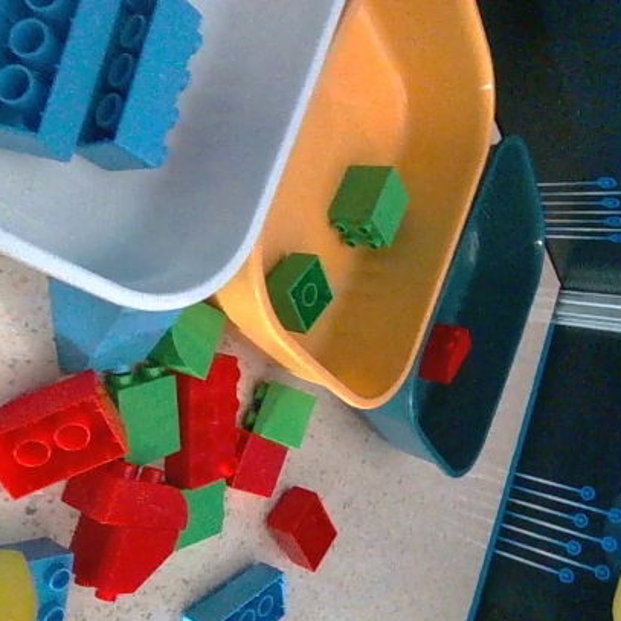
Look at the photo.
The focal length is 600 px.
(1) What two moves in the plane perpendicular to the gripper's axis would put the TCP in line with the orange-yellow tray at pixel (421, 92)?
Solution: 65 mm right / 56 mm up
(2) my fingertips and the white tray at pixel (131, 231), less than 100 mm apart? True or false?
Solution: False
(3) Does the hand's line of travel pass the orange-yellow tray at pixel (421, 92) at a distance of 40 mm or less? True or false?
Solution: False
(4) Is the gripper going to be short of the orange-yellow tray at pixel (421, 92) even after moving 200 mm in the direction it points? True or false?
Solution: True
